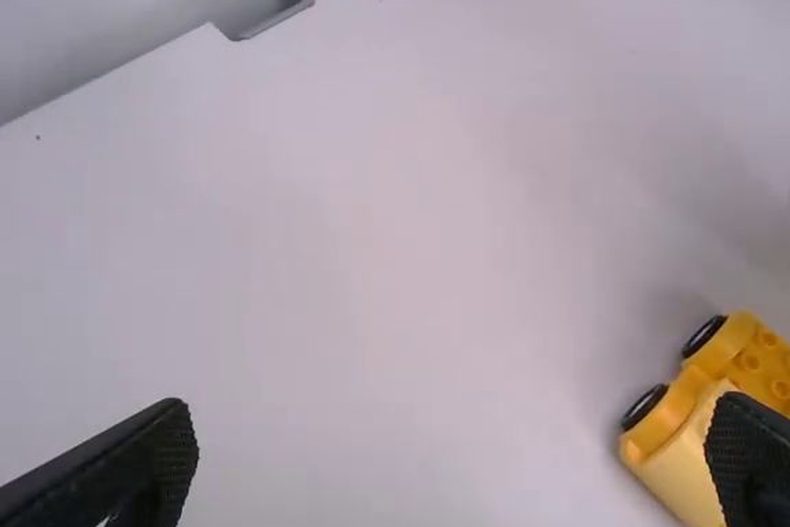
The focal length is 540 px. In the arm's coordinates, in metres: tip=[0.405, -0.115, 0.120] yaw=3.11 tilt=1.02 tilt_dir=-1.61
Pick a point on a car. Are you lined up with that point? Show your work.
Car: pixel (733, 356)
Where the gripper would land if lowered vertically: (445, 509)
Gap right in the image ≈ 0.125 m
Gap up in the image ≈ 0.058 m
Image right, in the arm's axes = (cos(yaw), sin(yaw)) = (cos(3.11), sin(3.11)) = (-1.000, 0.032)
Image up, in the arm's axes = (-sin(yaw), cos(yaw)) = (-0.032, -1.000)
Move = gap right × image right + gap up × image up = 0.125 × (-1.000, 0.032) + 0.058 × (-0.032, -1.000) = (-0.127, -0.054) m
Goal = tip + move = (0.405, -0.115) + (-0.127, -0.054) = (0.278, -0.169) m
Distance to move = √((-0.127)² + (-0.054)²) = 0.138 m
Lined up (within 0.02 m)? 0.138 ≥ 0.02, so no
